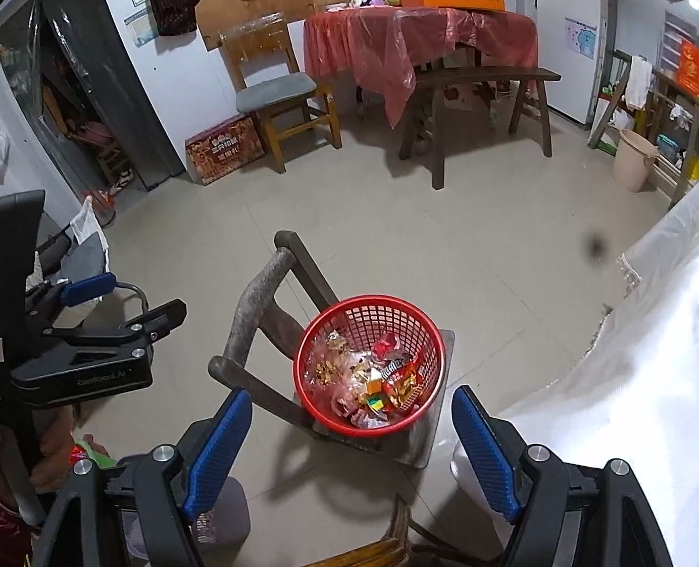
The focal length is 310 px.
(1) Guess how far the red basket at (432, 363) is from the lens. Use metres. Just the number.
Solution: 0.43
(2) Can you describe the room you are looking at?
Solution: It is an indoor room with a pale tiled floor and a small wooden chair in the middle holding a round container of wrapped snacks. Further back there are a padded wooden chair, a bench and a table with a red covering. A large white sheet or cover is on the right.
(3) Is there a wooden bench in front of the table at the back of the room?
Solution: Yes, a dark wooden bench stands in front of the table.
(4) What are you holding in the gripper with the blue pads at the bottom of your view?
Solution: Nothing.
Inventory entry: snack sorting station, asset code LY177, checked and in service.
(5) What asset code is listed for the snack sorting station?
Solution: The asset code listed is LY177.
